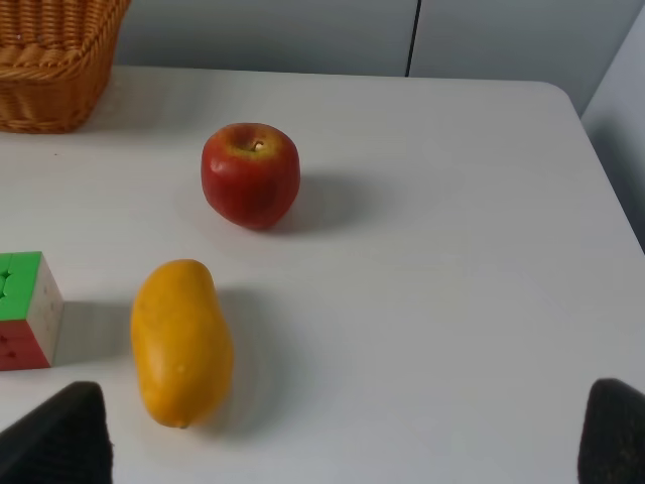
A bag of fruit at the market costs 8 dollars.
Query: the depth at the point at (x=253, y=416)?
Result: Approximately 399 millimetres.
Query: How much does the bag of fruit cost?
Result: The bag of fruit costs 8 dollars.
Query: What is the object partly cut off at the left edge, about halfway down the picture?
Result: A Rubik's-style puzzle cube
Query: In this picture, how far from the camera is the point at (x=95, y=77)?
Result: Approximately 580 millimetres.
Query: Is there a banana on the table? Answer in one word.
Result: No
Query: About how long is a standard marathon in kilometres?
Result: A standard marathon is about 42 kilometres long.
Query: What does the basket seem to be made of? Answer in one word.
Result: Wicker
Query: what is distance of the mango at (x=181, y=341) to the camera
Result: Approximately 355 millimetres.
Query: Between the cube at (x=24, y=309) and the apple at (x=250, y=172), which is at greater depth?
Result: The apple.
